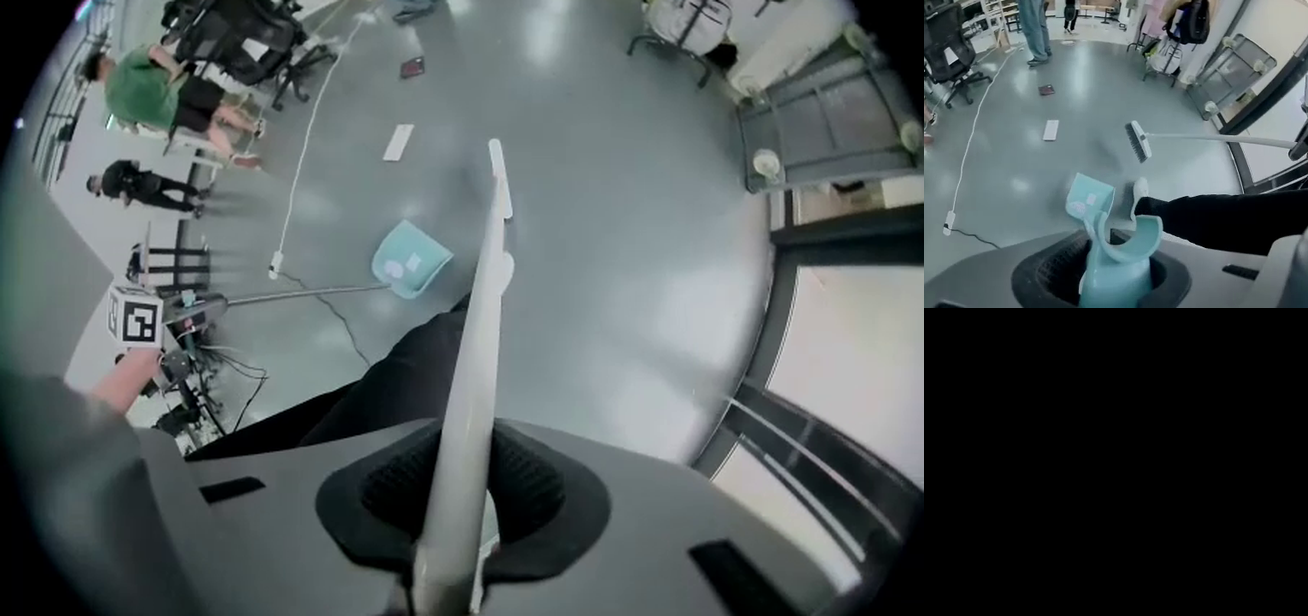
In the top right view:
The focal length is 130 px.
- Is the surface at (1045, 178) less than 200 centimetres out from the lens?
- yes
- How far from the camera would you say the surface at (1068, 49) is? A rough figure will do.
- 178 centimetres
- Which is closer to where the photo was taken from, the surface at (1058, 63) or the surface at (1166, 195)?
- the surface at (1166, 195)
- Could you check which is nearer to the camera, the surface at (1200, 94) or the surface at (1093, 192)?
- the surface at (1093, 192)
- Any idea how far the surface at (1045, 178) is from the surface at (1200, 94)? A rough figure will do.
- 213 centimetres
- How far is the surface at (1093, 192) away from the surface at (1166, 195)? A rough figure will do.
- 56 centimetres
- What's the depth of the surface at (1151, 146) in this frame? A rough figure will do.
- 111 centimetres
